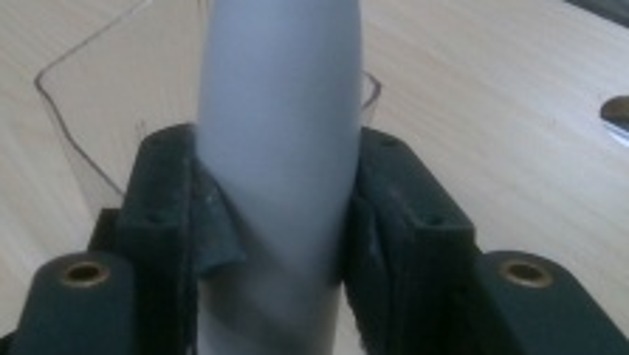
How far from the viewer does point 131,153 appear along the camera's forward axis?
303 millimetres

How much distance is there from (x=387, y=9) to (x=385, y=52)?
5.0 cm

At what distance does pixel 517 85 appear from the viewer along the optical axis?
1.349 ft

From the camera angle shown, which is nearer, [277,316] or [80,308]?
[80,308]

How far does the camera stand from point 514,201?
1.151 ft

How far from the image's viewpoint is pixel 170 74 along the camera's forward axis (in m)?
0.291

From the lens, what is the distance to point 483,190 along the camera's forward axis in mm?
353

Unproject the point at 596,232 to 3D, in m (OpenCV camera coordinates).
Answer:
(0.141, 0.027, 0.342)

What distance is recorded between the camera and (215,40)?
83 millimetres

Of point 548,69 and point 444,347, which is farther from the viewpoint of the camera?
point 548,69

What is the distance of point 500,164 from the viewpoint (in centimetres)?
36.7

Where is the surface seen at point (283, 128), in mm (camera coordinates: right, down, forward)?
(-4, -7, 83)

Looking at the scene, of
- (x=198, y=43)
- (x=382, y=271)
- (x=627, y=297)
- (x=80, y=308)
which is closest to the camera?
(x=80, y=308)

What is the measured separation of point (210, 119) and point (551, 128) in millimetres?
339

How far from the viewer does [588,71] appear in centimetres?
42.6

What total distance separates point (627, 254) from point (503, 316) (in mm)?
300

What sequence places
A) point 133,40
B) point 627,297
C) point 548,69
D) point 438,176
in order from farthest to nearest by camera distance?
1. point 548,69
2. point 438,176
3. point 627,297
4. point 133,40

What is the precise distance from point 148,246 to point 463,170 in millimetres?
307

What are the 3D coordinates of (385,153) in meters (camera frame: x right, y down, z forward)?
(0.010, -0.004, 0.097)

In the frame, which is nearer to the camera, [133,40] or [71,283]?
[71,283]

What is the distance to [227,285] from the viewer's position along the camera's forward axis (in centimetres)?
9.2

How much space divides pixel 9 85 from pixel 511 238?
315 mm

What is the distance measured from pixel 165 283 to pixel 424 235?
0.031 m
